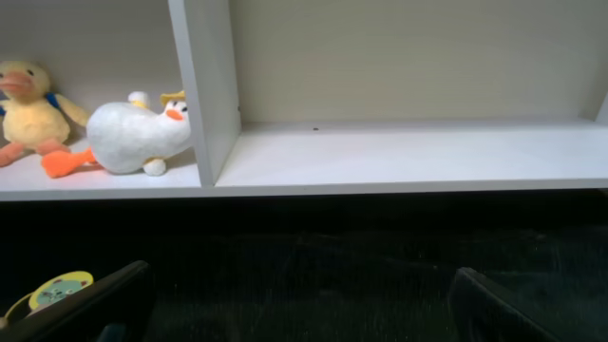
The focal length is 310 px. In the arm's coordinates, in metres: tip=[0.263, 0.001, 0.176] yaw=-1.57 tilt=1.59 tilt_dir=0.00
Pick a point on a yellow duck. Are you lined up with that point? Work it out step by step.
Yellow duck: at (34, 124)
Where the gripper would land if lowered straight down: below the picture
Gap right in the picture ≈ -0.338 m
Gap up in the picture ≈ 0.285 m
Picture right, in the arm's axes = (cos(yaw), sin(yaw)) = (cos(-1.57), sin(-1.57)) = (0.001, -1.000)
Picture up, in the arm's axes = (-sin(yaw), cos(yaw)) = (1.000, 0.001)
Move = gap right · picture right + gap up · picture up = -0.338 · (0.001, -1.000) + 0.285 · (1.000, 0.001) = (0.285, 0.338) m
Goal = tip + move = (0.263, 0.001) + (0.285, 0.338) = (0.548, 0.339) m
Length of the move = √(0.285² + 0.338²) = 0.442 m
Lined up (within 0.02 m)? 0.442 ≥ 0.02, so no
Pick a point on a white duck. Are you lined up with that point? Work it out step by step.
White duck: at (138, 137)
Where the gripper would land if lowered straight down: below the picture
Gap right in the picture ≈ -0.176 m
Gap up in the picture ≈ 0.223 m
Picture right, in the arm's axes = (cos(yaw), sin(yaw)) = (cos(-1.57), sin(-1.57)) = (0.001, -1.000)
Picture up, in the arm's axes = (-sin(yaw), cos(yaw)) = (1.000, 0.001)
Move = gap right · picture right + gap up · picture up = -0.176 · (0.001, -1.000) + 0.223 · (1.000, 0.001) = (0.223, 0.176) m
Goal = tip + move = (0.263, 0.001) + (0.223, 0.176) = (0.486, 0.177) m
Length of the move = √(0.223² + 0.176²) = 0.284 m
Lined up (within 0.02 m)? 0.284 ≥ 0.02, so no
